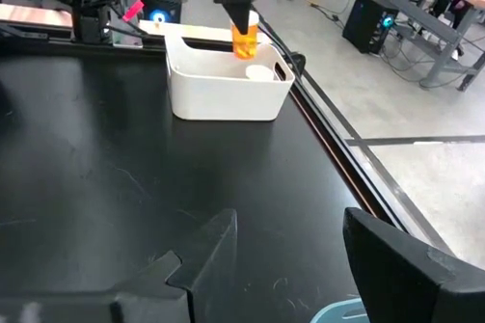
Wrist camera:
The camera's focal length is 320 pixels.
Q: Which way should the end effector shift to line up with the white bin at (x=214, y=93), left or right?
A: Going by the photo, left.
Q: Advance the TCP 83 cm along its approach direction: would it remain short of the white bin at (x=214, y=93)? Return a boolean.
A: False
